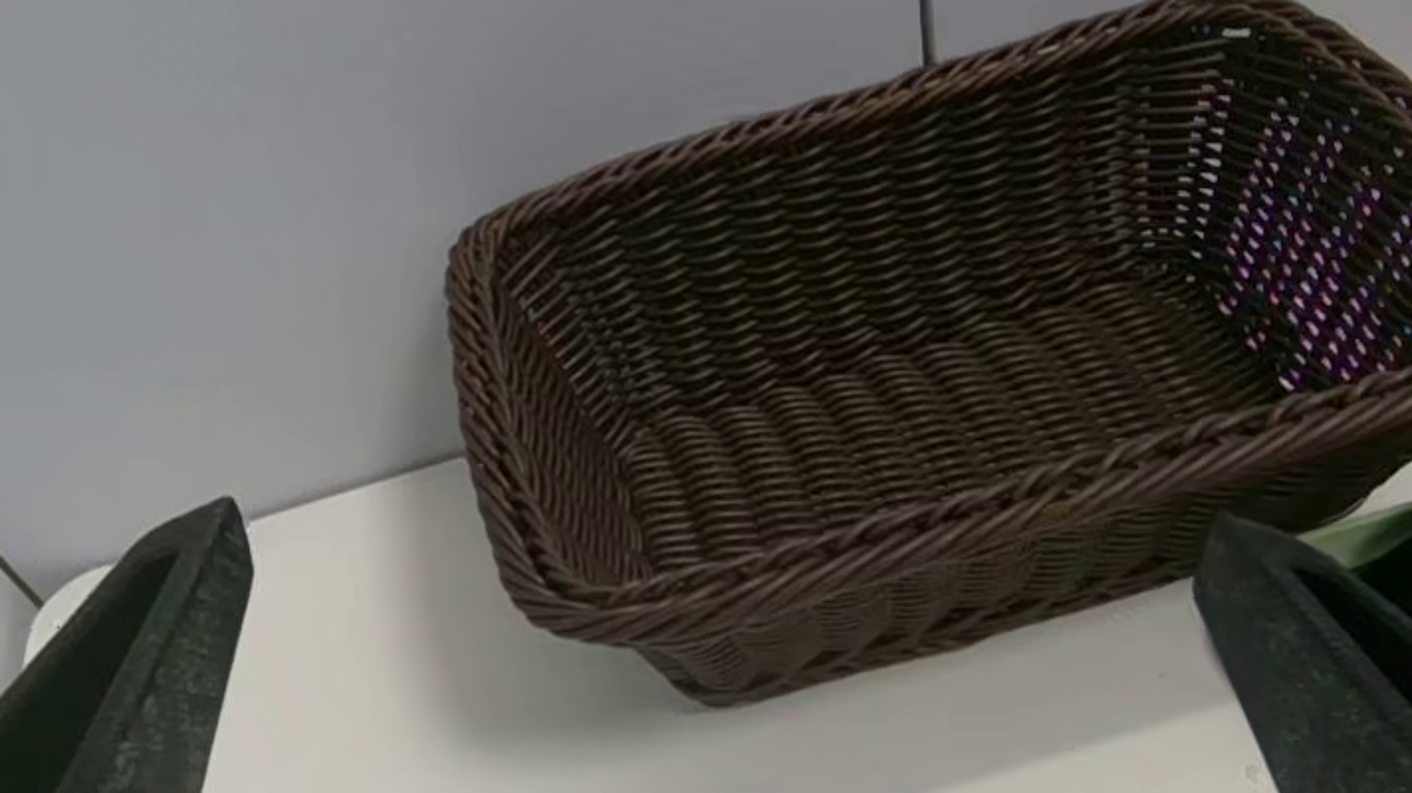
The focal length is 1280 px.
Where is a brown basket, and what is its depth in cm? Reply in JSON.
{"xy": [1101, 286], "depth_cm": 48.8}
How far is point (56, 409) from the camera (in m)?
0.484
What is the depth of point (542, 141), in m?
0.437
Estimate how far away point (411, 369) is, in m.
0.500
